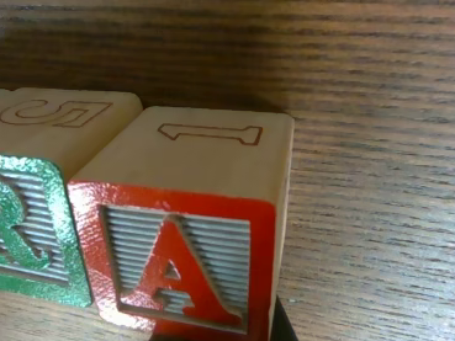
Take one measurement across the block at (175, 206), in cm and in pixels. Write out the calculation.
Actual size ≈ 4.1 cm
Endpoints: (165, 332), (184, 109)
Apparent size = sqrt((184 - 165)^2 + (332 - 109)^2) = 224 px
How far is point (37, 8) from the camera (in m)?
0.080
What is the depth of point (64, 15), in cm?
8.0
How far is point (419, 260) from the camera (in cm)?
8.5
